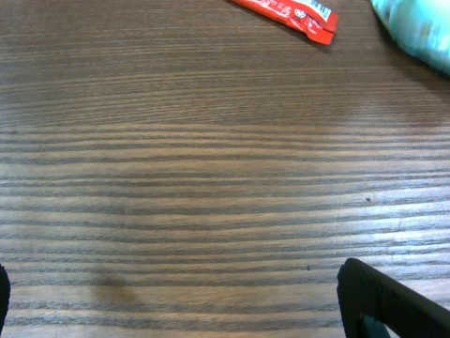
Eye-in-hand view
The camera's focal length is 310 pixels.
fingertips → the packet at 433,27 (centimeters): 22.6
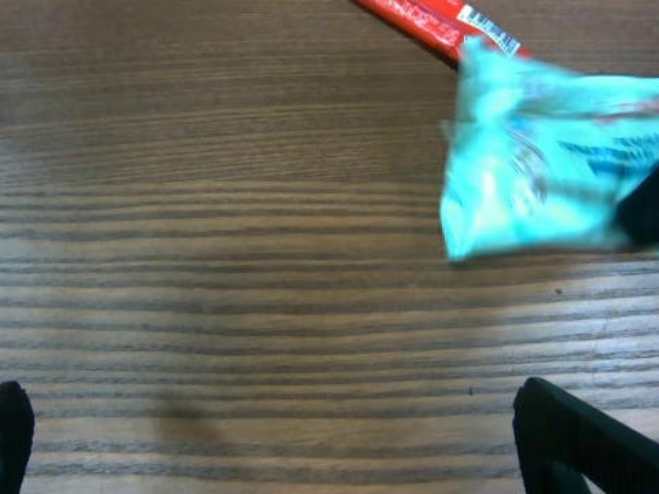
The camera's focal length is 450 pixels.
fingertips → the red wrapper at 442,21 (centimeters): 19.2
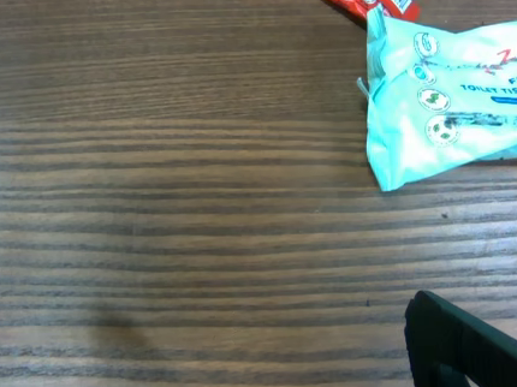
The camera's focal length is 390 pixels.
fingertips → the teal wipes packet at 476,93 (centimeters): 16.2
